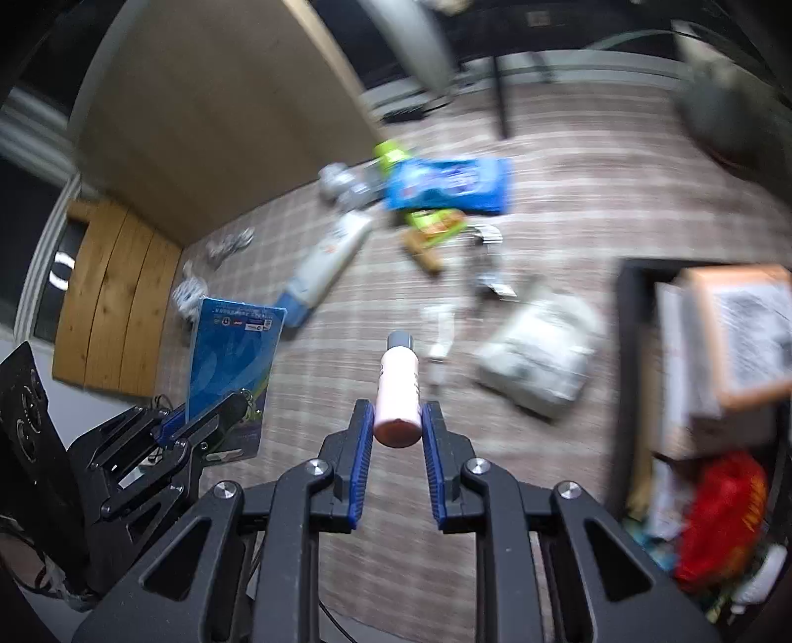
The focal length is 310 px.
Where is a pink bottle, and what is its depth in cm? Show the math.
Pixel: (399, 391)
Opposite edges: (377, 390), (419, 390)
Size in pixels = 419 - 377 = 42 px
True size ≈ 1.8 cm
Distance from the camera = focal length × true size / size in pixels = 310 × 1.8 / 42 = 13.3 cm
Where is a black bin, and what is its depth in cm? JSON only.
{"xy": [631, 376], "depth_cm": 14.8}
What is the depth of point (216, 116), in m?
0.265
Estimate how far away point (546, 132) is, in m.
0.250
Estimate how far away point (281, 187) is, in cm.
38.4
